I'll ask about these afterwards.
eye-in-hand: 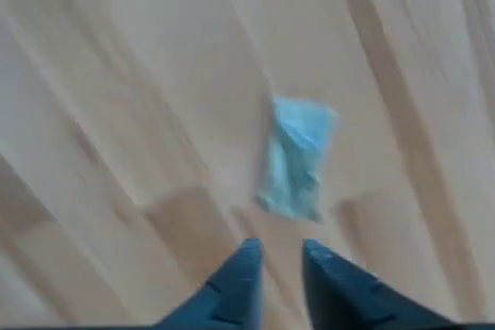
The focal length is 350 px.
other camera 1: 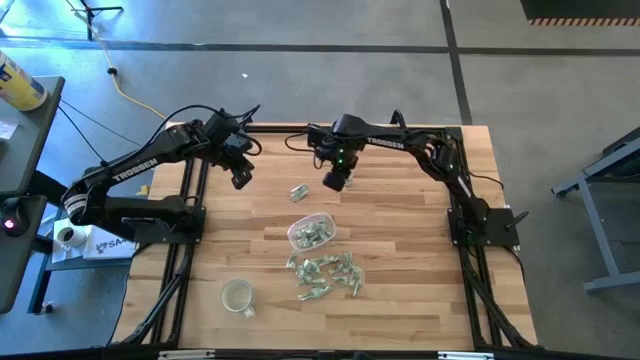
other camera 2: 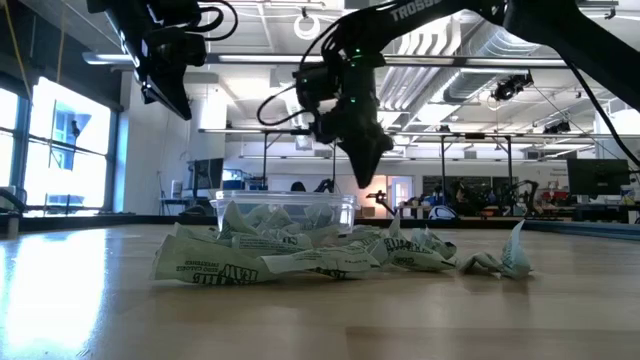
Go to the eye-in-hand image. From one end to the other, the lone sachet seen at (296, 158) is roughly 6.1 cm.
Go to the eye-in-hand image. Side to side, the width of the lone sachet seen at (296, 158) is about 2.9 cm.
